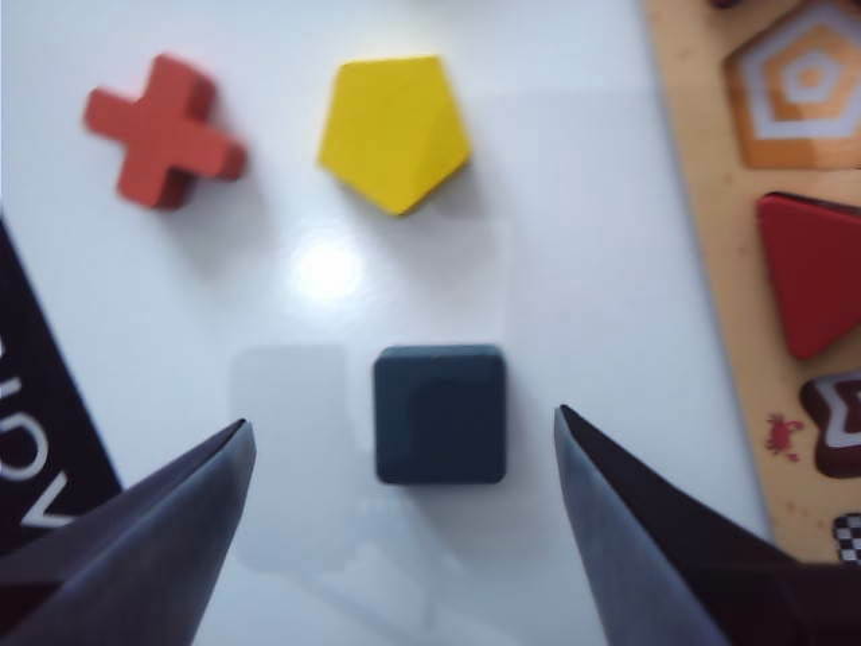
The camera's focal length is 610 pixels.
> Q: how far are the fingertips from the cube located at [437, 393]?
15 mm
